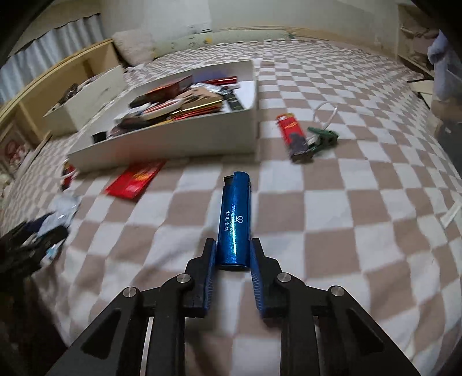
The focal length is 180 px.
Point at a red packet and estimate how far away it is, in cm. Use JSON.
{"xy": [137, 176], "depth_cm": 18.0}
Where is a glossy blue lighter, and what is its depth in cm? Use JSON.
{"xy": [233, 245], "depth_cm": 11.0}
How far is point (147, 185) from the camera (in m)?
0.173
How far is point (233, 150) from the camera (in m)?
0.177
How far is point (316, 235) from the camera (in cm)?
11.4
